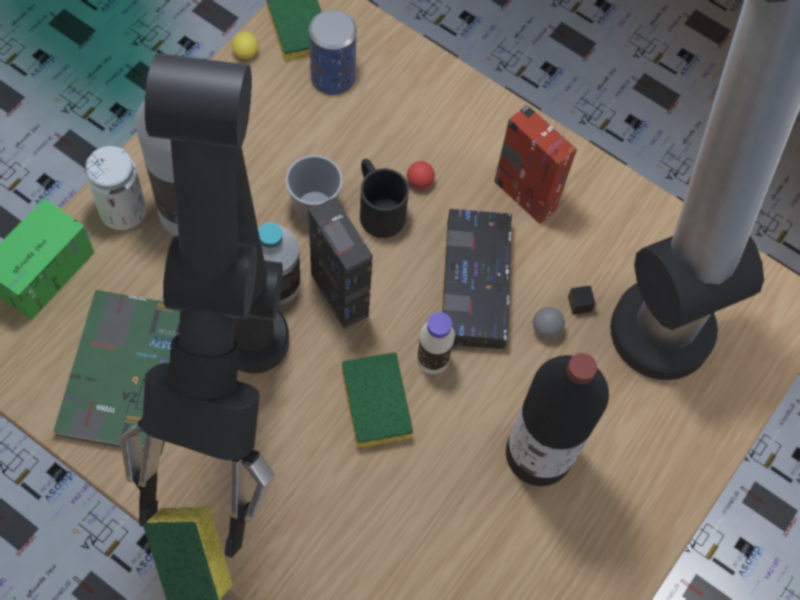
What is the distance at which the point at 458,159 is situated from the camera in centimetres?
179.1

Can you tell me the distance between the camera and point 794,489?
99.16 inches

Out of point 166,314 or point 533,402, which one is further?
point 166,314

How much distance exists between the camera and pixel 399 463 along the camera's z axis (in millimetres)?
1601

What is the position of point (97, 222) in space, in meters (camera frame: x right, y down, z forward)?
(-0.417, -0.107, 1.721)

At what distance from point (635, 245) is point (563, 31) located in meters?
1.334

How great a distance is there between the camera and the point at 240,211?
121.8cm

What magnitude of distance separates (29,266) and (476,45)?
1580mm

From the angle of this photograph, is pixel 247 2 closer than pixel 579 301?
No

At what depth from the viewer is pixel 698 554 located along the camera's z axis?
245.4 centimetres

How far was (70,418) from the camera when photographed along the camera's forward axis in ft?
5.204

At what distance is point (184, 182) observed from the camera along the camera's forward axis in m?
1.069

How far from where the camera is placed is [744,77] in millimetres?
1187

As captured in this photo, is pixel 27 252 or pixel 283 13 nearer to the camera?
pixel 27 252

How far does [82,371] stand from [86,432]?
8.3cm

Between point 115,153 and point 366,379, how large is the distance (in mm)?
439

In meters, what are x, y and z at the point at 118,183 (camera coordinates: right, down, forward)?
(-0.362, -0.150, 1.608)
